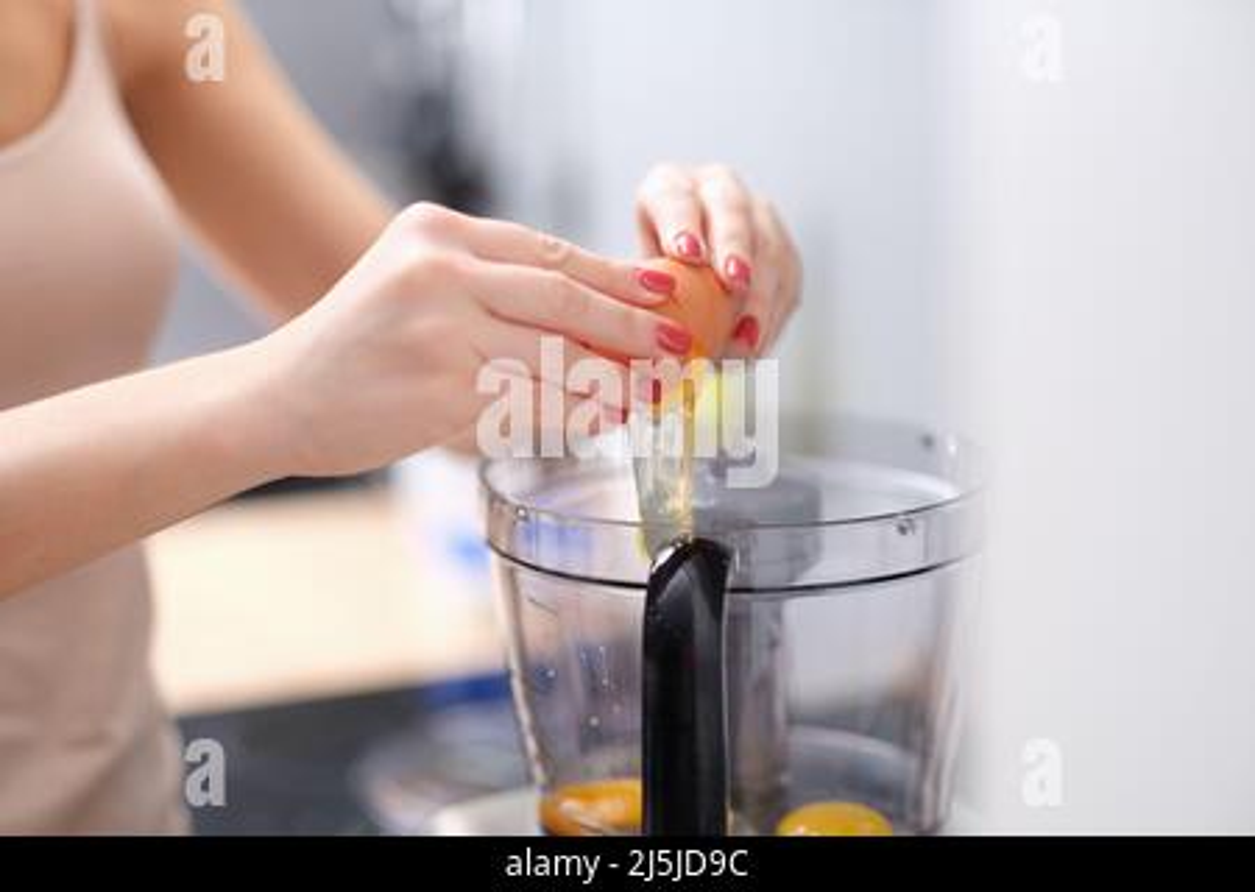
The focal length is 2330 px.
### depth of the plastic handle
In cm, please.
81 centimeters

### Compute the depth of the egg at 835,820 in camera coordinates. In cm, please.
93 centimeters

### What distance separates the clear plastic blender jug from the camera (cm)?
94 centimeters

